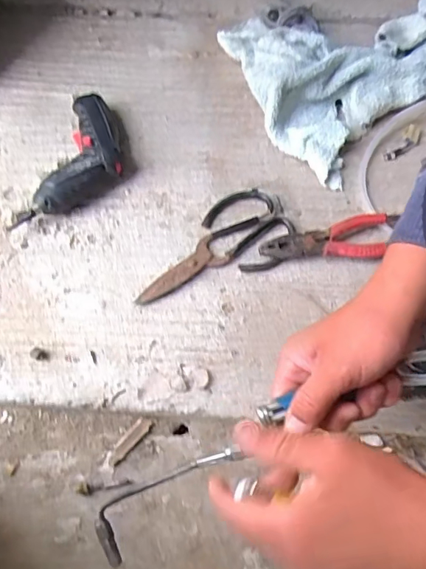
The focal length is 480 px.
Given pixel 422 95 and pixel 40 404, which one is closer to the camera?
pixel 40 404

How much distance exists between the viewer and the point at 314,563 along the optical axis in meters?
0.269

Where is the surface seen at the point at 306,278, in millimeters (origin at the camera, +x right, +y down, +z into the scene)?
(111, -6, 562)

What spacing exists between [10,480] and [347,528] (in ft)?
1.226

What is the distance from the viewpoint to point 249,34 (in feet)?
2.191

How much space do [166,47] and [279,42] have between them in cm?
16.7

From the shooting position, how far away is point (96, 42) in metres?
0.729

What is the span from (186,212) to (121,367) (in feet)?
0.687

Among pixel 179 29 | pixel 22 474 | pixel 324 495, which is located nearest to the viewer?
pixel 324 495

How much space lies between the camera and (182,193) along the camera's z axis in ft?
2.011

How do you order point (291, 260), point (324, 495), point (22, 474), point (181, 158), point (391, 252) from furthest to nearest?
point (181, 158) > point (291, 260) > point (22, 474) > point (391, 252) > point (324, 495)

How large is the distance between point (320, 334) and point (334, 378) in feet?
0.129

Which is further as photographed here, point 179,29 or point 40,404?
point 179,29

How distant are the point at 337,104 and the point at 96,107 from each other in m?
0.319

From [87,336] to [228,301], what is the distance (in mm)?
165

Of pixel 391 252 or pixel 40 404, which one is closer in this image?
pixel 391 252

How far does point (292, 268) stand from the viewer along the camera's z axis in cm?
56.4

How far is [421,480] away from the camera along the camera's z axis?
27.4 centimetres

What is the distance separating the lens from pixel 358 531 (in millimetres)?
265

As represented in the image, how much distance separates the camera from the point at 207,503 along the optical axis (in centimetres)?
47.7

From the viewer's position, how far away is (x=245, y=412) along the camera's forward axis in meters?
0.492

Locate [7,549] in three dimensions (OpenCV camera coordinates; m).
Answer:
(-0.208, 0.267, 0.459)

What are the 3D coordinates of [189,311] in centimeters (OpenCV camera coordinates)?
(-2.7, 3.1, 54.4)
